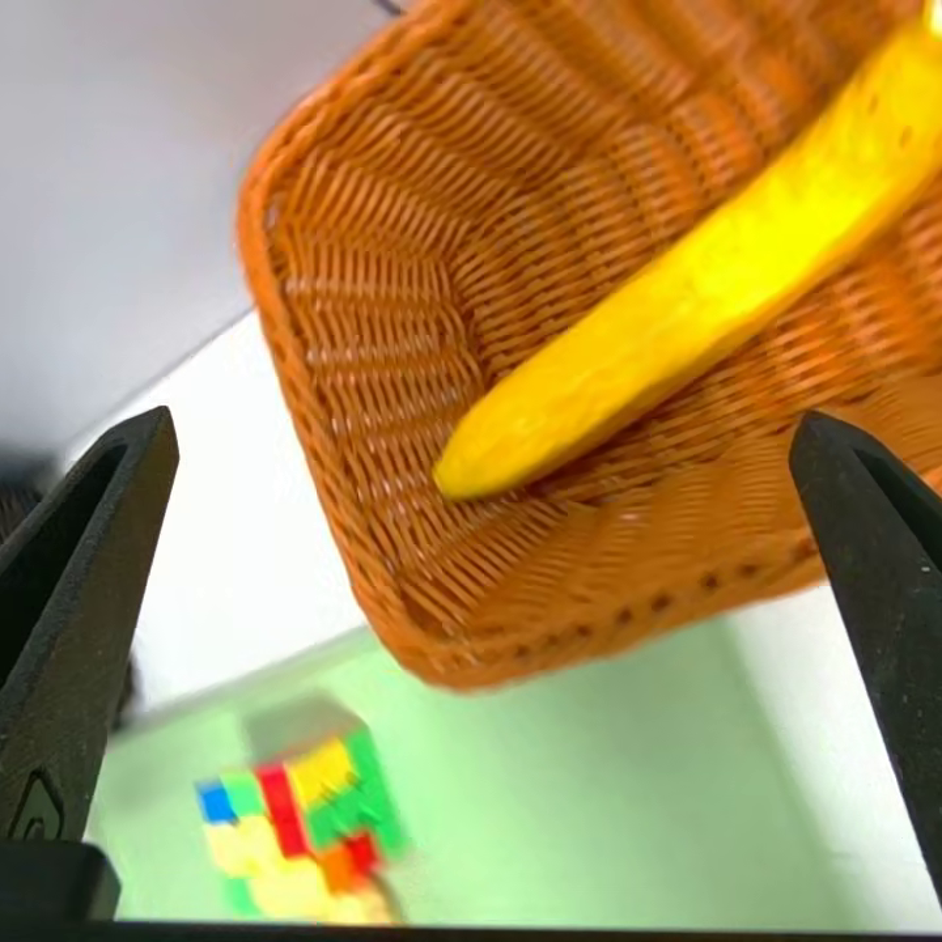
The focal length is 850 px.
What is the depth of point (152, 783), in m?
0.459
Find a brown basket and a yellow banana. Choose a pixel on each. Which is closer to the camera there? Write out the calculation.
Brown basket: pixel (531, 135), depth ≈ 30.6 cm
Yellow banana: pixel (839, 185), depth ≈ 23.5 cm
Compare the depths: 23.5 < 30.6
Closer: yellow banana
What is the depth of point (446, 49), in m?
0.268
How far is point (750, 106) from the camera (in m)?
0.284
